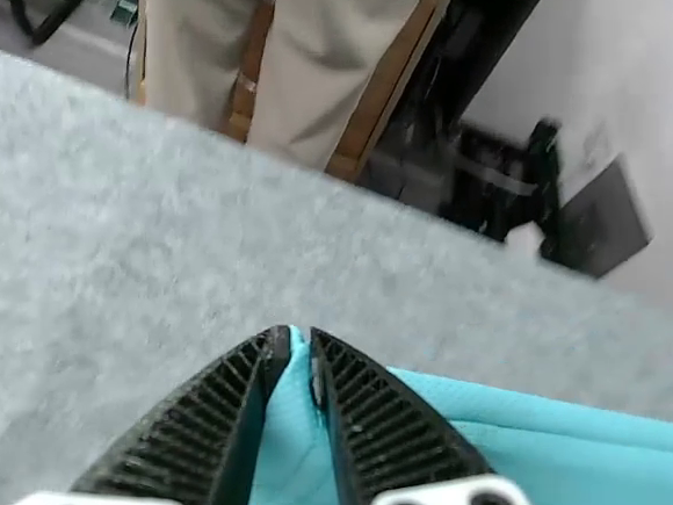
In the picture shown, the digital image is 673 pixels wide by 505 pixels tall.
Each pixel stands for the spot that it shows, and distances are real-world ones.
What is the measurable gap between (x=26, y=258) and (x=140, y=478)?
231 millimetres

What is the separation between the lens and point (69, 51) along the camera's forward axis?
1113mm

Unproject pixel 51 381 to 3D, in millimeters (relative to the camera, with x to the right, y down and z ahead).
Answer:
(-129, 58, 235)

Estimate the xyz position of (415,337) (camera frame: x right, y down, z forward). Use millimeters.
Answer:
(44, 47, 294)

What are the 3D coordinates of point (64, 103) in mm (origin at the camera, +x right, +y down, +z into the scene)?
(-177, -97, 340)

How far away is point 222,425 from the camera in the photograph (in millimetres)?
93

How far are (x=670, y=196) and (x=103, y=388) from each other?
0.94m

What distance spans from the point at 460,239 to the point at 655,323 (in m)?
0.13

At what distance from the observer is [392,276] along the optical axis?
0.32 m

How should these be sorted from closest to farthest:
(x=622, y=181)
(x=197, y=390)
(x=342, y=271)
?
(x=197, y=390)
(x=342, y=271)
(x=622, y=181)

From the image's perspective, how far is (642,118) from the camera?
96.9 centimetres

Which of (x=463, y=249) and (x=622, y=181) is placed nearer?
(x=463, y=249)

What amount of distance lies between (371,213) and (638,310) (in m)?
0.18

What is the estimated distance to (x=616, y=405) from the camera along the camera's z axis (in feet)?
0.98

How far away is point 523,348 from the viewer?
0.31 m

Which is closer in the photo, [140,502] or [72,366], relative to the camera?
[140,502]

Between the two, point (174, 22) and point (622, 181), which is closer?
point (174, 22)

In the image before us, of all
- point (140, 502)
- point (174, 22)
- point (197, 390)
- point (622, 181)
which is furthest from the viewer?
point (622, 181)

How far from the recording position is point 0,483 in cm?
20.7

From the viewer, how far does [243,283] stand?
11.37 inches

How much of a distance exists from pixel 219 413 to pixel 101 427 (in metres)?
0.16

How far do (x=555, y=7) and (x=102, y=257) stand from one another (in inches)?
46.36

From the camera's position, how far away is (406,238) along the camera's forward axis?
13.33 inches
